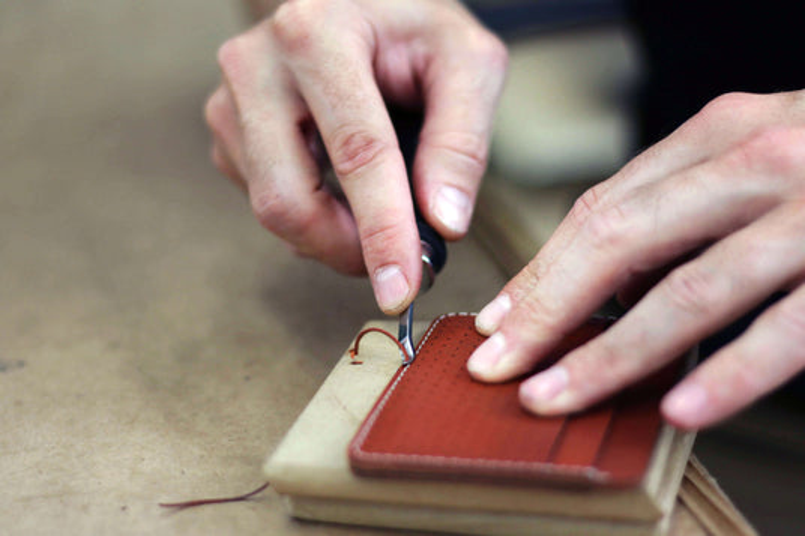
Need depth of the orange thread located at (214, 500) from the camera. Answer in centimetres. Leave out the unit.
32.7

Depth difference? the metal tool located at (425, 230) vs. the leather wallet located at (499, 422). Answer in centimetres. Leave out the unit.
8.9

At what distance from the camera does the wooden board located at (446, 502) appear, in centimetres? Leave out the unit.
29.6

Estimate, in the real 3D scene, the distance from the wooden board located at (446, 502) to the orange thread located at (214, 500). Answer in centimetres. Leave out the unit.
7.2

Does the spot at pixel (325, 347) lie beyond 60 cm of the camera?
no

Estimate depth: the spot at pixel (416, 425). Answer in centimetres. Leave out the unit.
30.3

